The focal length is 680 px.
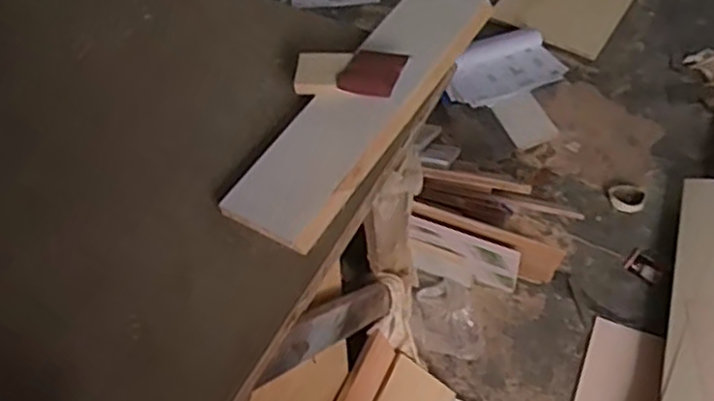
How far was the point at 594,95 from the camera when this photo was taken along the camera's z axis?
189.9cm

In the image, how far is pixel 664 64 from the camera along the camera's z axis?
195.7 centimetres

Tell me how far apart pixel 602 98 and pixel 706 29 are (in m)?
0.450

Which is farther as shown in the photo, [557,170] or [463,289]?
[557,170]

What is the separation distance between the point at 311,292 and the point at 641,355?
39.14 inches

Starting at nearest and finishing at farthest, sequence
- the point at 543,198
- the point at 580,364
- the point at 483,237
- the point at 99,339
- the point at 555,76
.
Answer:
the point at 99,339 → the point at 483,237 → the point at 580,364 → the point at 543,198 → the point at 555,76

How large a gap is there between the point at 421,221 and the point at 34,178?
64.1 cm

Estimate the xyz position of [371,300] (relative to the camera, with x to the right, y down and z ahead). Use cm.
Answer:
(2.6, 16.9, 111.4)

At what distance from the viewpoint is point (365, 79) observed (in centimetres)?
86.4

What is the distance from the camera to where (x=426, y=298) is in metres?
1.565

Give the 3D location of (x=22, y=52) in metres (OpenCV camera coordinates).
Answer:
(-0.456, -0.199, 0.968)

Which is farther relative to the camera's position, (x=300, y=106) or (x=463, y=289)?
(x=463, y=289)

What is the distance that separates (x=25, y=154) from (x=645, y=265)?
1326 mm

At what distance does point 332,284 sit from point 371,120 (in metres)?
0.269

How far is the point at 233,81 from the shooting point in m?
0.973

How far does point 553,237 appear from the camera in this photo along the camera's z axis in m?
1.662

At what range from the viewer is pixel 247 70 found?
0.991 meters

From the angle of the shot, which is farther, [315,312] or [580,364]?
[580,364]

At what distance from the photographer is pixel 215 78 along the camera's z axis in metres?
0.979

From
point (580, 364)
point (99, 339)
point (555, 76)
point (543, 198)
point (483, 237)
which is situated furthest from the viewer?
point (555, 76)

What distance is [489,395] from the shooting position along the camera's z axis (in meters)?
1.431

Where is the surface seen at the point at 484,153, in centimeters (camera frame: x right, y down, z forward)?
(34.3, -12.3, 182.0)

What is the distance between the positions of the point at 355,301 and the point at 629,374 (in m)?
0.742
